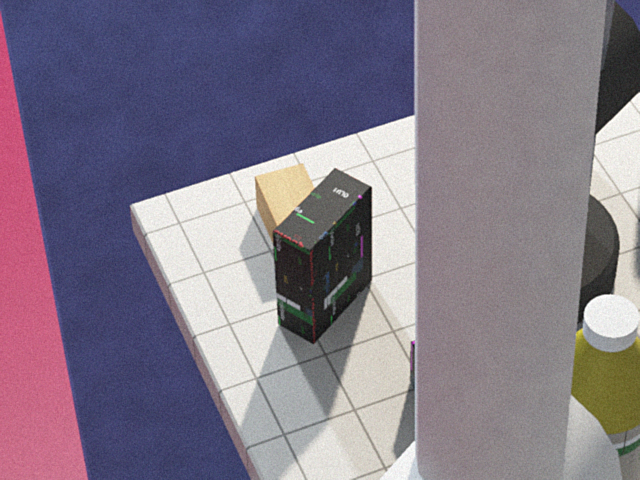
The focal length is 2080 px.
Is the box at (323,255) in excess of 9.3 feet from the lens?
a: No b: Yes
a: No
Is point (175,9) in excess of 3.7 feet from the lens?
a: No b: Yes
b: Yes
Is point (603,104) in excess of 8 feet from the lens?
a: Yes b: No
b: No
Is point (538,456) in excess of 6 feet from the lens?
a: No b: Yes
a: No
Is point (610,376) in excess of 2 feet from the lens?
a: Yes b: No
a: Yes
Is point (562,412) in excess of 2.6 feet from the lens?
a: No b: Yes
b: Yes
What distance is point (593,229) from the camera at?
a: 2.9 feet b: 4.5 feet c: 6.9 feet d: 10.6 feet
b: 4.5 feet
